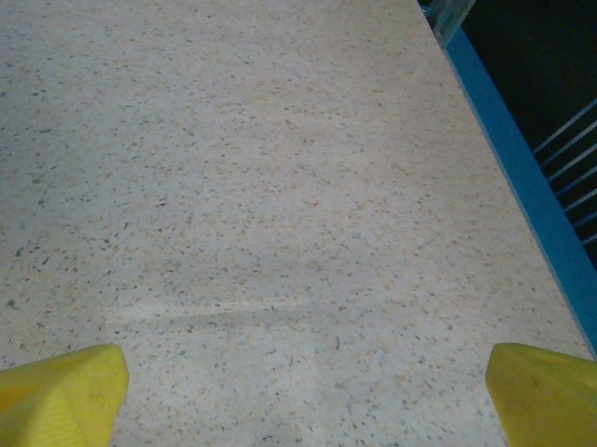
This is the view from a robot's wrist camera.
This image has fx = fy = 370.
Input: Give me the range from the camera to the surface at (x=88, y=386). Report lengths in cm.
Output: approximately 7.7 cm
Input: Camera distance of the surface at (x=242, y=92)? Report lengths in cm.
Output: approximately 32.6 cm
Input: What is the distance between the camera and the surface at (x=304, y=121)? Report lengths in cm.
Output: approximately 32.6 cm
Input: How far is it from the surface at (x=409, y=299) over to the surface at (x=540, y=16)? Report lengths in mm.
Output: approximately 354 mm
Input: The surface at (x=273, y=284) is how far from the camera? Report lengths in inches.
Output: approximately 9.6 in
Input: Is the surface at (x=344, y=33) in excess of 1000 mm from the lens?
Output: no
